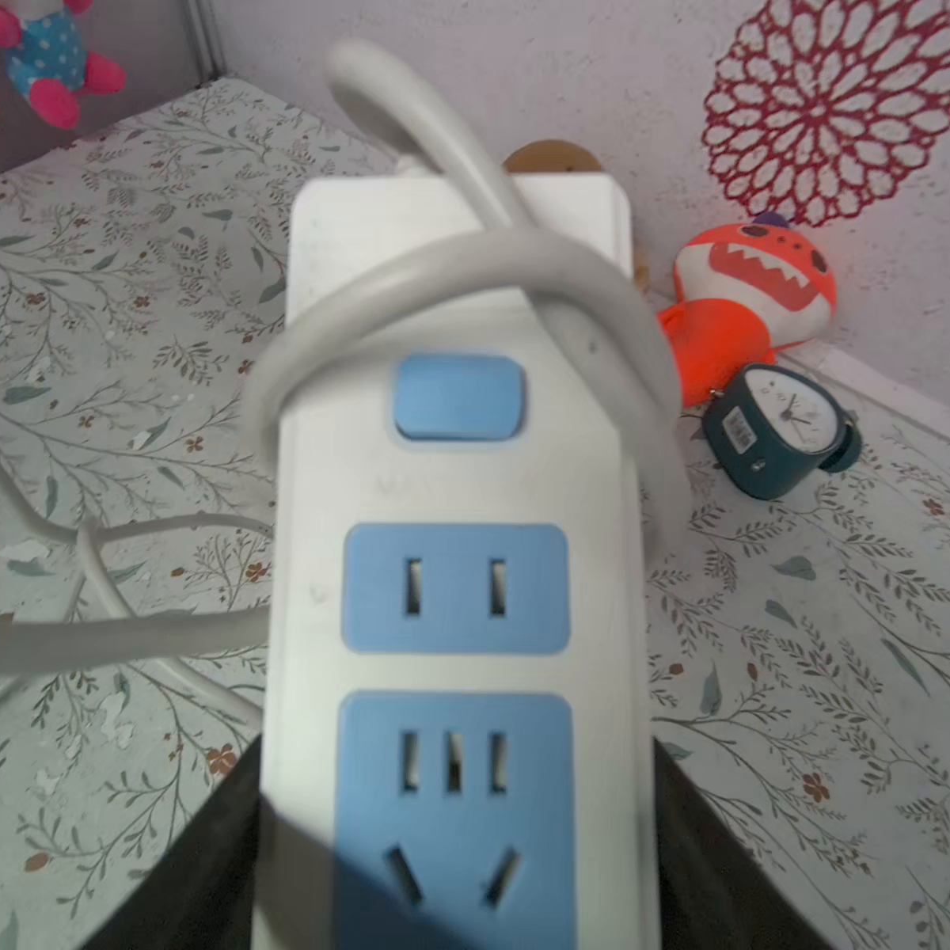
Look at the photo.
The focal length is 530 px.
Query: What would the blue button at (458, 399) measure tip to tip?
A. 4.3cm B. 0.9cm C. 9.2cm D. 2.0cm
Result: D
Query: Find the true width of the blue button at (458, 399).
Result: 1.2cm
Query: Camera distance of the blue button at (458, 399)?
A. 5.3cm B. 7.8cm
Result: B
